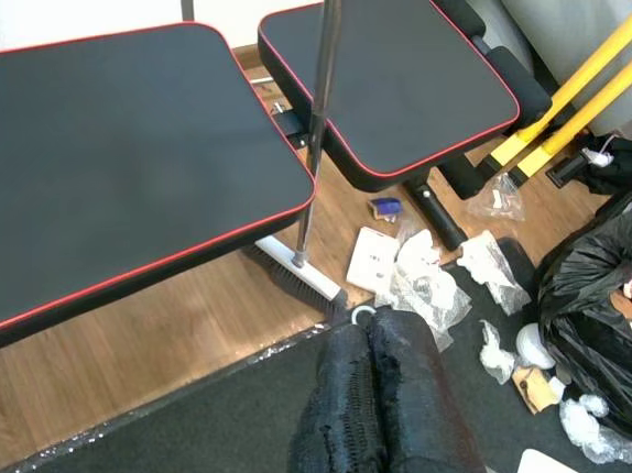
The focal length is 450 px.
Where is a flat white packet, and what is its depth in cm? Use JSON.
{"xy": [374, 254], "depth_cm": 94.5}
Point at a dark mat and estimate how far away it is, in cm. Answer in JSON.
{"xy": [155, 463], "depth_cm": 69.2}
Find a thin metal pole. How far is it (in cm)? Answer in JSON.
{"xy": [320, 121], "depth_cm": 45.7}
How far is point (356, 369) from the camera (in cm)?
7.9
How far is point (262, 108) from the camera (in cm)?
50.3
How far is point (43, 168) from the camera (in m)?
0.40
